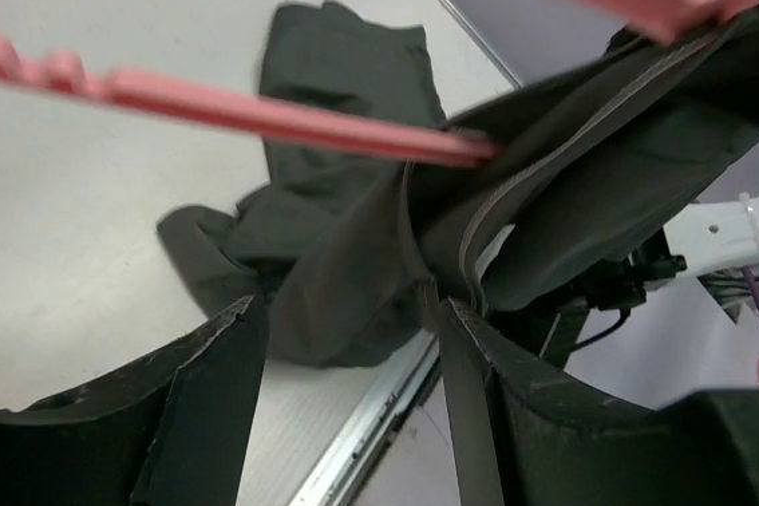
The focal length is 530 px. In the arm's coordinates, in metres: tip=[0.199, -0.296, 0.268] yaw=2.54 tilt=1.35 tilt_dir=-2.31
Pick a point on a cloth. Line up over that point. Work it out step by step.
Cloth: at (336, 62)
Going straight down, the gripper lands at: (166, 408)
Error right in the picture ~ 0.103 m
Error up in the picture ~ 0.331 m
Picture right, in the arm's axes = (cos(yaw), sin(yaw)) = (cos(2.54), sin(2.54)) = (-0.824, 0.566)
Picture up, in the arm's axes = (-sin(yaw), cos(yaw)) = (-0.566, -0.824)
Move = error right * picture right + error up * picture up = 0.103 * (-0.824, 0.566) + 0.331 * (-0.566, -0.824) = (-0.272, -0.214) m
Goal = tip + move = (0.199, -0.296) + (-0.272, -0.214) = (-0.073, -0.510) m
Distance to move = sqrt((-0.272)**2 + (-0.214)**2) = 0.346 m
Lined up to begin with (within 0.02 m)? 0.346 >= 0.02, so no
